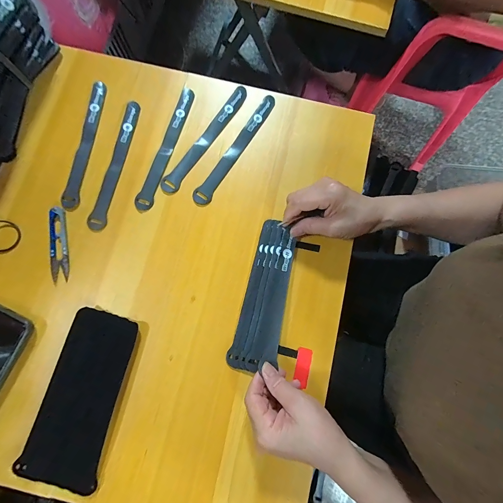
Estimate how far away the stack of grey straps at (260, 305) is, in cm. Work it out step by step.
Opposite edges: (273, 220), (249, 372)
Physical span ~ 20.6 cm
Span in the image = sqrt((273 - 249)**2 + (372 - 220)**2) = 154 px
Focal length ~ 270 px
Depth = focal length * physical span / span in the image = 270 * 20.6 / 154 = 36.1 cm
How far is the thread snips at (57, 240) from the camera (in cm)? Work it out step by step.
Opposite edges: (53, 207), (56, 283)
Physical span ~ 10.1 cm
Span in the image = sqrt((56 - 53)**2 + (283 - 207)**2) = 76 px
Depth = focal length * physical span / span in the image = 270 * 10.1 / 76 = 35.9 cm
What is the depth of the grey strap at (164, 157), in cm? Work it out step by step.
Opposite edges: (188, 88), (140, 211)
Physical span ~ 19.1 cm
Span in the image = sqrt((188 - 140)**2 + (211 - 88)**2) = 132 px
Depth = focal length * physical span / span in the image = 270 * 19.1 / 132 = 39.1 cm
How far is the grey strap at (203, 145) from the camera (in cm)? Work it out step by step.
Opposite edges: (246, 90), (164, 192)
Physical span ~ 19.1 cm
Span in the image = sqrt((246 - 164)**2 + (192 - 90)**2) = 131 px
Depth = focal length * physical span / span in the image = 270 * 19.1 / 131 = 39.4 cm
